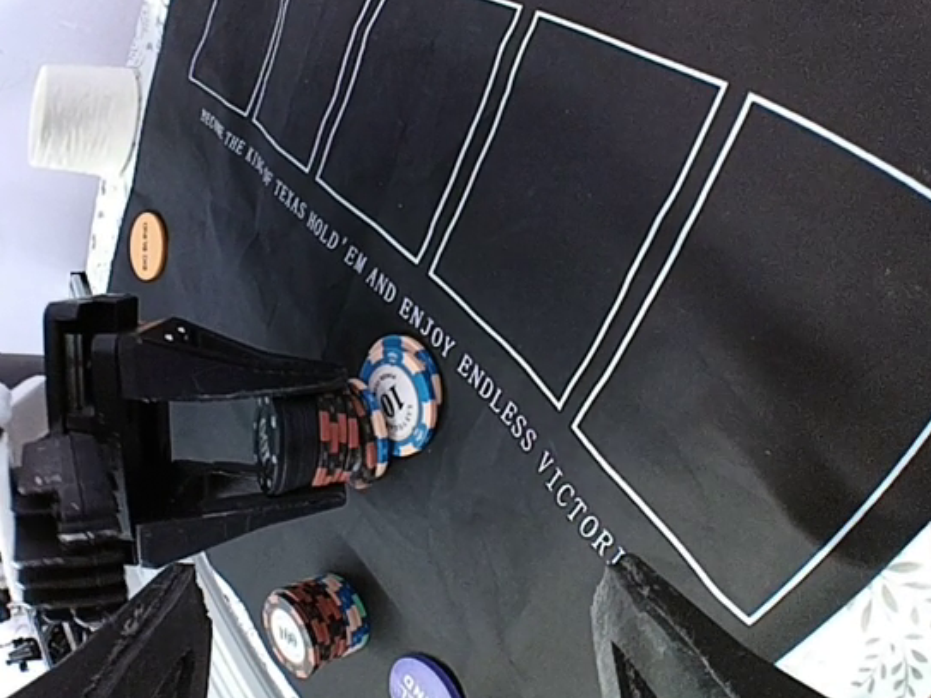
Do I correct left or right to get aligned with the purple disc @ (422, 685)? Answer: Right
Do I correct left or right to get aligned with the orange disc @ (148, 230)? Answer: Left
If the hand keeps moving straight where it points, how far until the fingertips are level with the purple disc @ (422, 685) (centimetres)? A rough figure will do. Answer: 5 cm
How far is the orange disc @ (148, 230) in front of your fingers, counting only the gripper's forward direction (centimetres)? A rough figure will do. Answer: 31 cm
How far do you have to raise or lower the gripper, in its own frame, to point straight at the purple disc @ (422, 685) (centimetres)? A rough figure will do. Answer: Down 14 cm
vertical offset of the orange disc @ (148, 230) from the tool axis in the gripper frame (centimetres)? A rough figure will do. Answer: Down 4 cm
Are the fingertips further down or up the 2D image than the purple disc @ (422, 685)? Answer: Up
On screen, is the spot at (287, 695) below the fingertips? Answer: Yes
